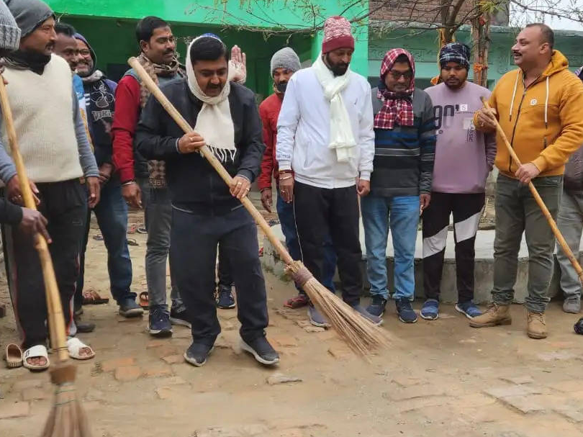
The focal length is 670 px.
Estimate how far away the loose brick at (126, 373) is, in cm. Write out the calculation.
Edges: (113, 375), (141, 369)
True span: about 16.4 cm
Span in the image = sqrt((141 - 113)^2 + (375 - 369)^2) = 29 px
Distance = focal length * true span / span in the image = 670 * 16.4 / 29 = 378.9 cm
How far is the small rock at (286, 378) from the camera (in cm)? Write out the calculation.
Edges: (266, 381), (300, 378)
True span: about 19.5 cm
Span in the image = sqrt((300 - 266)^2 + (381 - 378)^2) = 34 px
Distance = focal length * true span / span in the image = 670 * 19.5 / 34 = 384.3 cm
